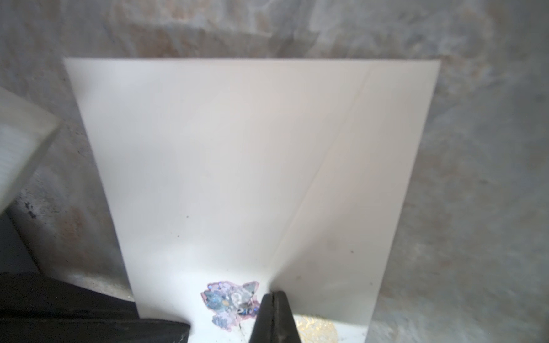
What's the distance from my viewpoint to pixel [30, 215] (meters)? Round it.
0.14m
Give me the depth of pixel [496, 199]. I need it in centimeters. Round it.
6cm
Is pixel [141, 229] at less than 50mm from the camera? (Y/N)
N
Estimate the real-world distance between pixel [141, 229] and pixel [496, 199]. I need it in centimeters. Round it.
14cm
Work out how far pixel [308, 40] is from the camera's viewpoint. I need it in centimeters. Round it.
7cm
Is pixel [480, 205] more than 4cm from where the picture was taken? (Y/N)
Y
